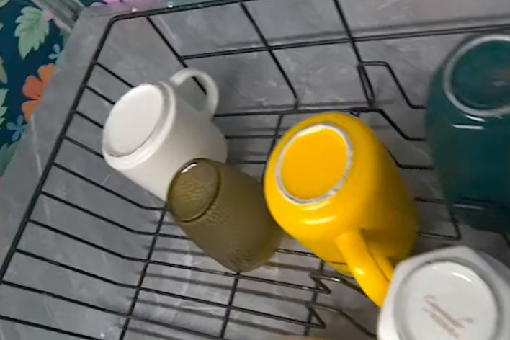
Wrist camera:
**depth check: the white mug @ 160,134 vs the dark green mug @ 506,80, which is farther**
I'd go with the white mug.

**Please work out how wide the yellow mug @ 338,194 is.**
About 2.8 in.

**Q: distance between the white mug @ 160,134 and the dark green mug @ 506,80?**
The distance is about 10.5 in.

